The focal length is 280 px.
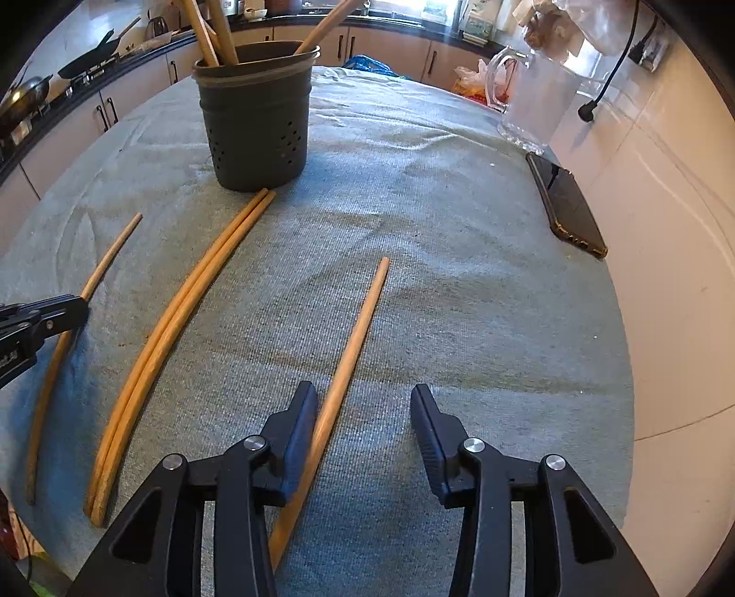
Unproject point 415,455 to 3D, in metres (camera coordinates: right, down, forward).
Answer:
(0.025, 0.065, 0.119)

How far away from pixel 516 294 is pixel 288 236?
0.506 feet

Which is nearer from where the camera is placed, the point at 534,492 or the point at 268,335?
the point at 534,492

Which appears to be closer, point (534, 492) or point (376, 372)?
point (534, 492)

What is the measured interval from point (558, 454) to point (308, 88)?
0.906ft

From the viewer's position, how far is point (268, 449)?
75mm

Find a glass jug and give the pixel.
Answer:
[536,106]

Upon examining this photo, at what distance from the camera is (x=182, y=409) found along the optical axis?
0.367ft

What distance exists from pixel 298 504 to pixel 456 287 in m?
0.15

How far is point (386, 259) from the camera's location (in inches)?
6.54

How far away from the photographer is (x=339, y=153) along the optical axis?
0.698ft

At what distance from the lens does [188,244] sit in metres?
0.15

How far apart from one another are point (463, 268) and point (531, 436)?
11.2 cm

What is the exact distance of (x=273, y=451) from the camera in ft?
0.25

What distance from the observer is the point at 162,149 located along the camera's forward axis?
0.656 feet

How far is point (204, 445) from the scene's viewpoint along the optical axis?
0.350 feet

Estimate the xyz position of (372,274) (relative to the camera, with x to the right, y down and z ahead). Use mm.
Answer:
(6, -24, 160)

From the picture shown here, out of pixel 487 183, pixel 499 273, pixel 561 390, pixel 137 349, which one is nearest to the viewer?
pixel 137 349

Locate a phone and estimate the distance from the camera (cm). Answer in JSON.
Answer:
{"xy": [568, 206], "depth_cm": 23.0}
